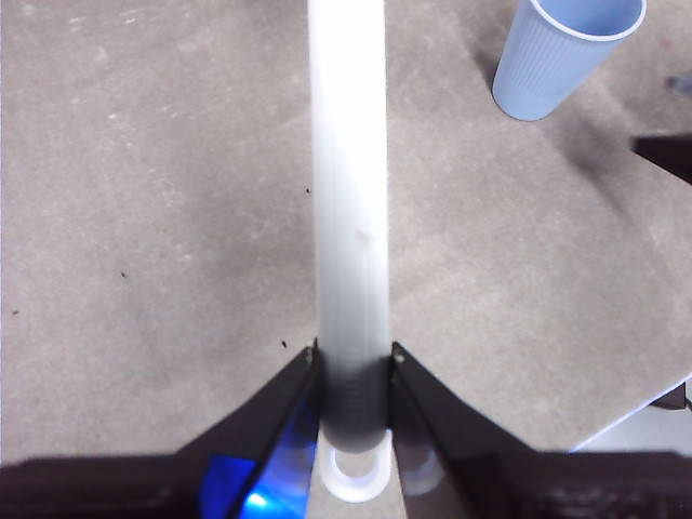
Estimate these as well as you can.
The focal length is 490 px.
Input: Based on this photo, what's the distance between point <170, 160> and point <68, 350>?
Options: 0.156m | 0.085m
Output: 0.156m
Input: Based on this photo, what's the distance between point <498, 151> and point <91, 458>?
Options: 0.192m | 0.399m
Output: 0.399m
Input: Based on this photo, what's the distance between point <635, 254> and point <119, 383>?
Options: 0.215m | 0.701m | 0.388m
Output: 0.388m
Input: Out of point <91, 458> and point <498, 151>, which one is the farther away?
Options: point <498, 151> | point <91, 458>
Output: point <498, 151>
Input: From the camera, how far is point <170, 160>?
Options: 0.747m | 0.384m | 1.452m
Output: 0.384m
